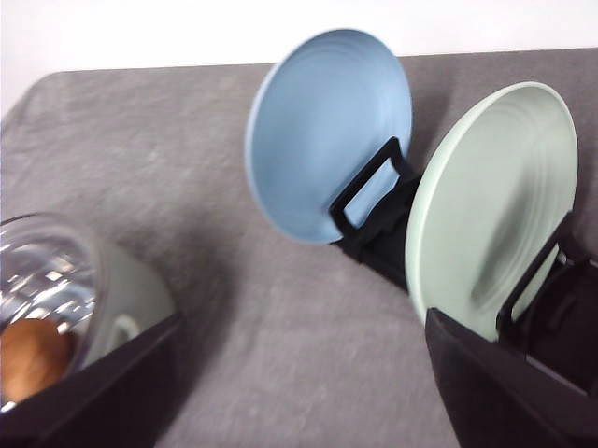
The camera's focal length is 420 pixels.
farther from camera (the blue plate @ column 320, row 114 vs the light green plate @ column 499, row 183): The blue plate
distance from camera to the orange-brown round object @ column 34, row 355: 38.8 centimetres
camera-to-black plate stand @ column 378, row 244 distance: 44.3 centimetres
